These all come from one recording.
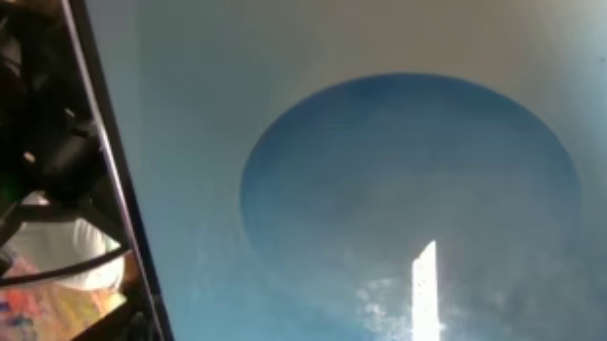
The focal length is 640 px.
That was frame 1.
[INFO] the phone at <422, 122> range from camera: 7 centimetres
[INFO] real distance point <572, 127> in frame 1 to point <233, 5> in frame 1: 4 centimetres
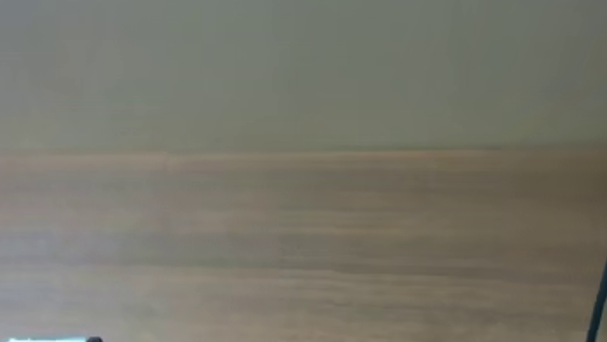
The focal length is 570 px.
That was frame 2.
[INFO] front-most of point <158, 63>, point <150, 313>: point <150, 313>
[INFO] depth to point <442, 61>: 58 centimetres
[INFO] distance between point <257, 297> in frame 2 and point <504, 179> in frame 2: 27 centimetres
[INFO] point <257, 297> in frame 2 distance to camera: 43 centimetres
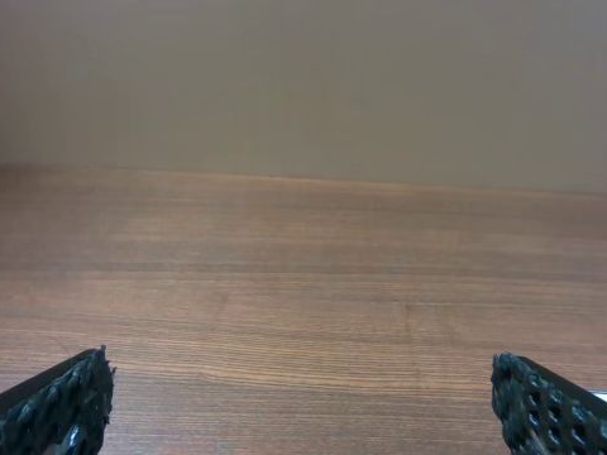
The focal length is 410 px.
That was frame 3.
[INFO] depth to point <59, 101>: 60 centimetres
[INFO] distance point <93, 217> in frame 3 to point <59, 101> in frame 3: 22 centimetres
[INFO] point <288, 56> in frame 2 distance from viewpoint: 63 centimetres
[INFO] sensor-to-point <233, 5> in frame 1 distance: 6 centimetres
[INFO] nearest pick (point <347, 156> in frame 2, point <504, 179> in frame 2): point <504, 179> in frame 2
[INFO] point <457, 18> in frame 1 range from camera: 6 centimetres
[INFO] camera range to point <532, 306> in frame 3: 38 centimetres
